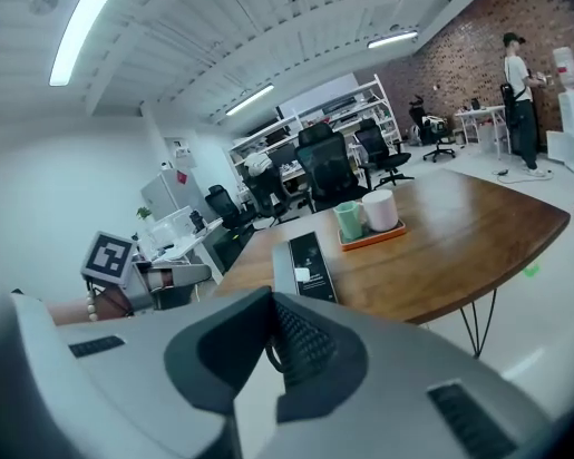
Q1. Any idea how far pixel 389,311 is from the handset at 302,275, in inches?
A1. 6.5 in

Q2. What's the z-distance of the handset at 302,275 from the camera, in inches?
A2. 13.2 in

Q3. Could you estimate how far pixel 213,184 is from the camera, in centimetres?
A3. 283.3 cm

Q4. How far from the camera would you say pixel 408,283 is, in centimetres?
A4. 26.9 cm

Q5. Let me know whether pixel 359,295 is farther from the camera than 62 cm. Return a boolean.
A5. false

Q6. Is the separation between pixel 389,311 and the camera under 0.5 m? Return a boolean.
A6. true

